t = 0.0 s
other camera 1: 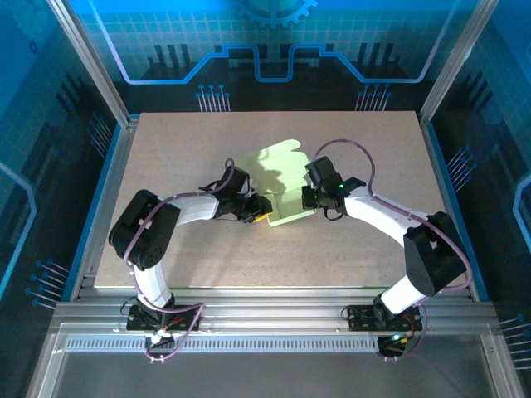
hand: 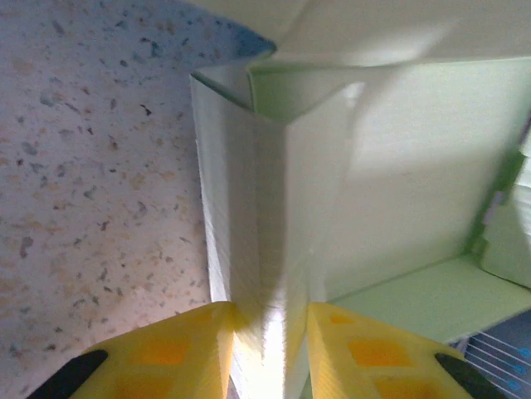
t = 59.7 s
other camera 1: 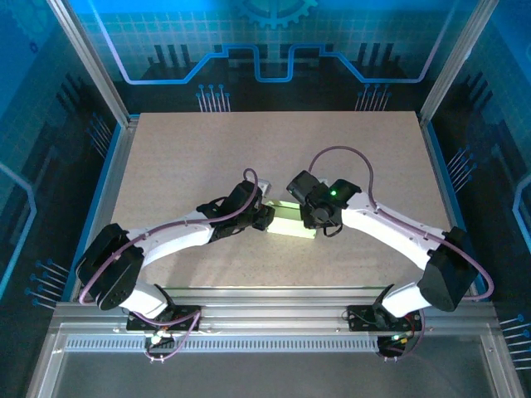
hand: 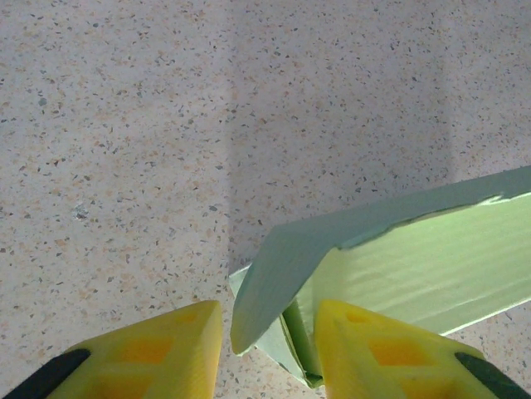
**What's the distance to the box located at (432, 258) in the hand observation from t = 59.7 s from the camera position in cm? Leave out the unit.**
10.9

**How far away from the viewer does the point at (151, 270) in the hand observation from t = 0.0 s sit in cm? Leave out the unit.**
9.8

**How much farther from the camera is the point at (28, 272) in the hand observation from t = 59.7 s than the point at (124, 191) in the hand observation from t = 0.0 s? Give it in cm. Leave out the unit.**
7.9

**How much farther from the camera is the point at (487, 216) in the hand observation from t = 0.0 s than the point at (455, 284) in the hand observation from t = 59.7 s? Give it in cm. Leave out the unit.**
5.0

